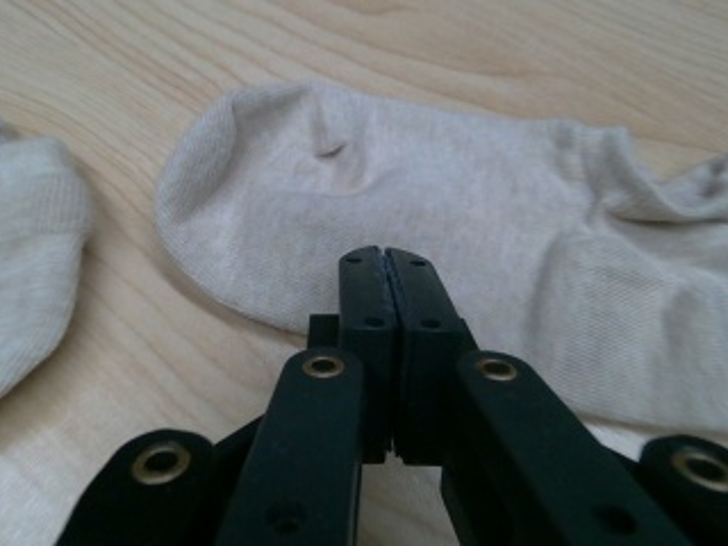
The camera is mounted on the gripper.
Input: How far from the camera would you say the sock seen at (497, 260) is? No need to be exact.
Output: around 13 centimetres
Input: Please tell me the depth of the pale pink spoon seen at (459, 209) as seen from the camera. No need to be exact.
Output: not in this picture
